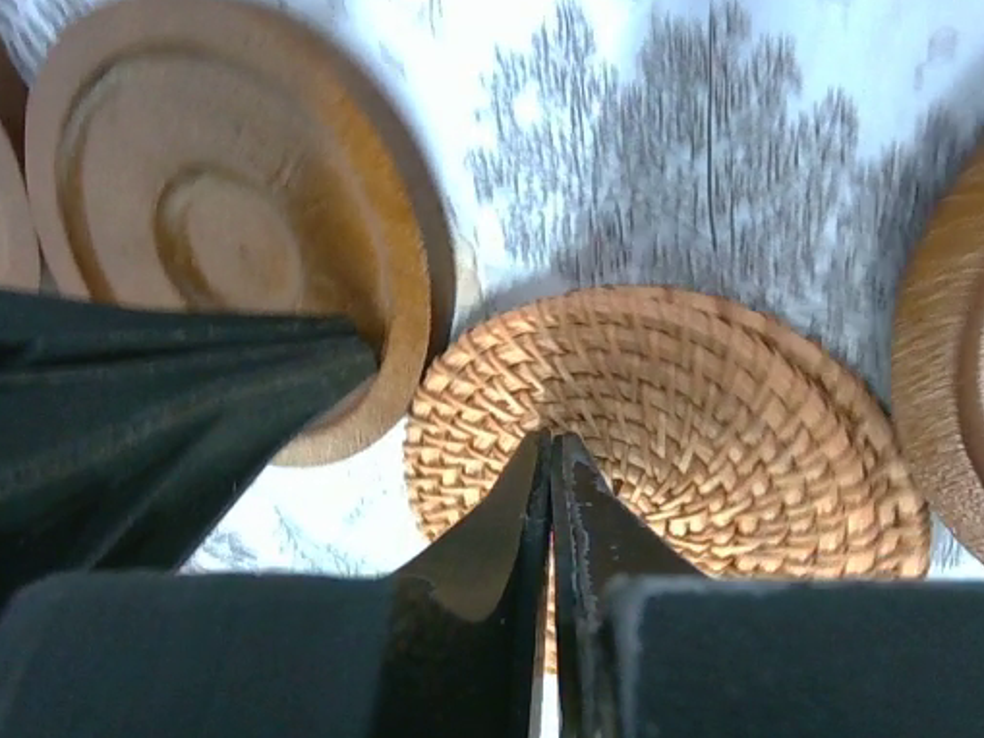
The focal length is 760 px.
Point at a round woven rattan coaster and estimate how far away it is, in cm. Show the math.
Location: (733, 433)
Edges: (418, 394), (900, 460)
Apparent size = sqrt((900 - 418)^2 + (460 - 394)^2) = 486 px
True size ≈ 9.4 cm
Distance from the camera = focal length * true size / apparent size = 760 * 9.4 / 486 = 14.7 cm
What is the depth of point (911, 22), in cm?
11.1
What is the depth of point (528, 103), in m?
0.14
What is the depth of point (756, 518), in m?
0.14
